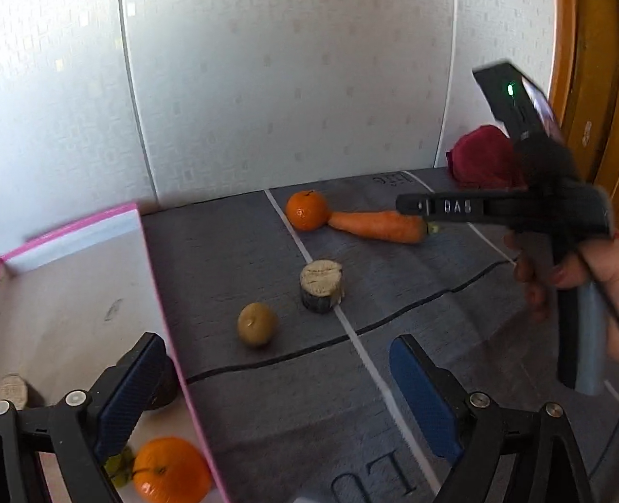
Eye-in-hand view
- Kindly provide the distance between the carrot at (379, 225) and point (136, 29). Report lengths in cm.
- Looks like 28.9 cm.
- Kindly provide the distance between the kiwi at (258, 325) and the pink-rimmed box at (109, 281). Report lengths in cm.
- Looks like 15.0 cm.
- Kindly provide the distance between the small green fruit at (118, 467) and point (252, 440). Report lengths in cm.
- Looks like 7.5 cm.
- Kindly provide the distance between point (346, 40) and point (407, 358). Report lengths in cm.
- Looks like 30.8 cm.
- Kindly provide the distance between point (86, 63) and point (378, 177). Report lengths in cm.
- Looks like 36.0 cm.
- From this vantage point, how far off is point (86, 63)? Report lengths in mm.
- Roughly 175 mm from the viewpoint.
